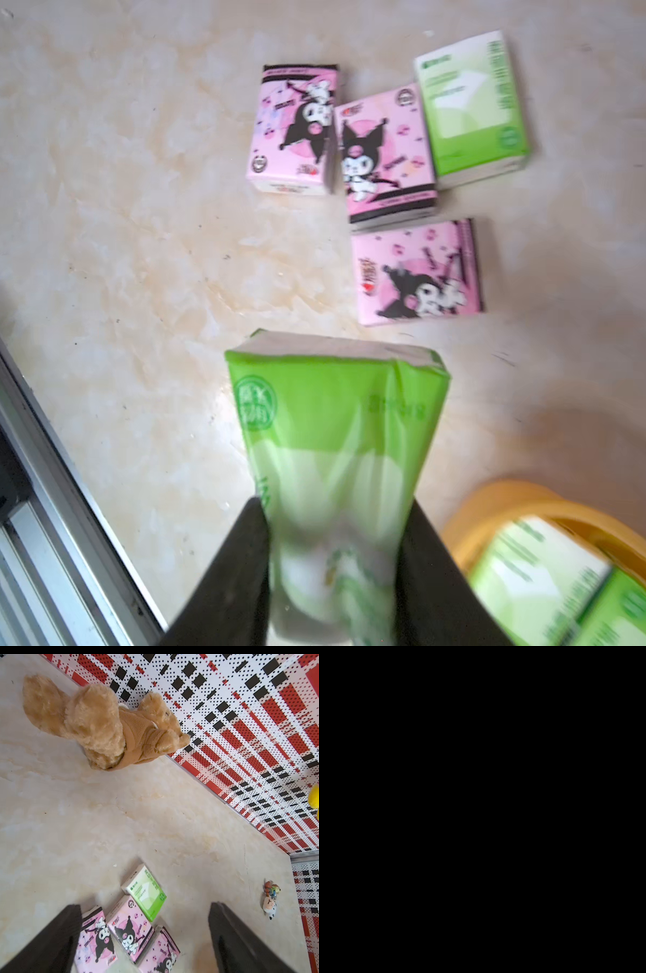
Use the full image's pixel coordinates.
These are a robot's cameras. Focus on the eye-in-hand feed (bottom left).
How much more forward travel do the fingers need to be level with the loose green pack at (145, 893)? 0.156 m
